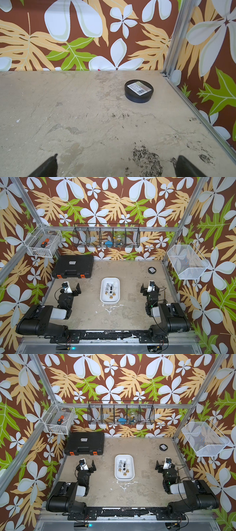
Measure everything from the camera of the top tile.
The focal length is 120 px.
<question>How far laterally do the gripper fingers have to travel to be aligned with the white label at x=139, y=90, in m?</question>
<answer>0.062 metres right</answer>
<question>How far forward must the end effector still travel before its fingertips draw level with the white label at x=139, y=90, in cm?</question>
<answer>23.9 centimetres</answer>
